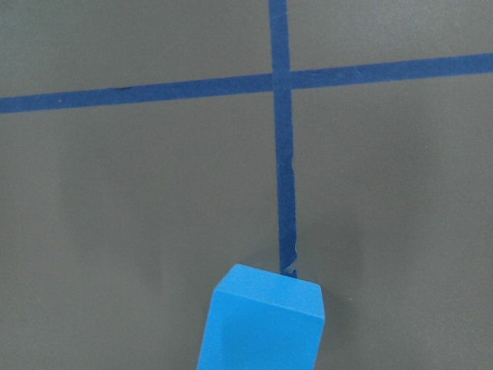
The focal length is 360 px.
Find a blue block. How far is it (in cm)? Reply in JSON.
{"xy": [266, 319], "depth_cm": 14.4}
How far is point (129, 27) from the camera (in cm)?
21.1
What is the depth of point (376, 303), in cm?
19.3
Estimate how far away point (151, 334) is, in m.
0.213
